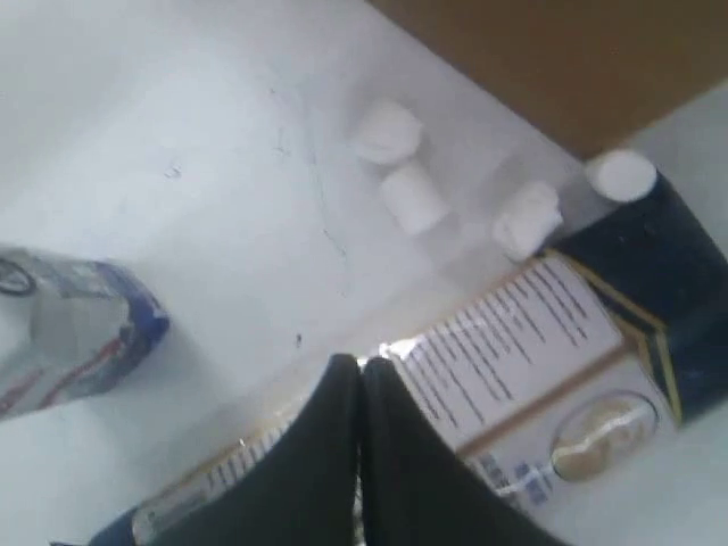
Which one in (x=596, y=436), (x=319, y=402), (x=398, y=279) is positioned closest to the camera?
(x=319, y=402)

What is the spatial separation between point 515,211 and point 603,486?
0.393 ft

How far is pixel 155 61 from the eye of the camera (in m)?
0.259

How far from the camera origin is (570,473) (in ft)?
0.707

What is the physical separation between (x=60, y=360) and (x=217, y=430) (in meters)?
0.090

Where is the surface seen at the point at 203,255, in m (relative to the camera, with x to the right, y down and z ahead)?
(-0.071, 0.003, 0.248)

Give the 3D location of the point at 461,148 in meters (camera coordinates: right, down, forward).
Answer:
(0.044, -0.045, 0.251)

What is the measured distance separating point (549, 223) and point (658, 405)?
80mm

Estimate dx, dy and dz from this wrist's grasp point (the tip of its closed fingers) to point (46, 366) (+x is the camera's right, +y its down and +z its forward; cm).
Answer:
(-9.0, 0.2, 4.1)

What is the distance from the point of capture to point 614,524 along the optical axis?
23.3 cm

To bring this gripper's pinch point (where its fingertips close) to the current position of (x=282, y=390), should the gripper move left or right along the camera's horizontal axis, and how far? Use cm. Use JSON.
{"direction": "left", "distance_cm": 3.4}

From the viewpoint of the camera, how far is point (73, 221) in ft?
0.823

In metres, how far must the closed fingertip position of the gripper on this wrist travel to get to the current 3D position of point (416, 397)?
0.105

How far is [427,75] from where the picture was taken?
0.836 ft

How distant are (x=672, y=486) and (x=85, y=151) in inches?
11.45

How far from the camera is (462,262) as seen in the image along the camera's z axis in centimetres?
24.5

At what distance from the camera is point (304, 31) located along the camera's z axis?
25.9 centimetres

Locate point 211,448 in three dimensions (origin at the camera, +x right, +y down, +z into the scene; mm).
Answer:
(-64, 84, 238)

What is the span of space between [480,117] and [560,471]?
15.0cm

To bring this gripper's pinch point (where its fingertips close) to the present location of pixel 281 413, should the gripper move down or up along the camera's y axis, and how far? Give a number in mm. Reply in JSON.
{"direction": "down", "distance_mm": 37}

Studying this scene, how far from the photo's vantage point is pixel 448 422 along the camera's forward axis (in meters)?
0.215

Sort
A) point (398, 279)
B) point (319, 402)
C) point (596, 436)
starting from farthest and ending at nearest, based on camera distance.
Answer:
point (398, 279)
point (596, 436)
point (319, 402)

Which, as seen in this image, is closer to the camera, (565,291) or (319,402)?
(319,402)

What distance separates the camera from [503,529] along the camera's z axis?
6.3cm

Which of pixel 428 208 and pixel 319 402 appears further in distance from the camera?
pixel 428 208

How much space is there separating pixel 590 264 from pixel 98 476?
22.0 cm
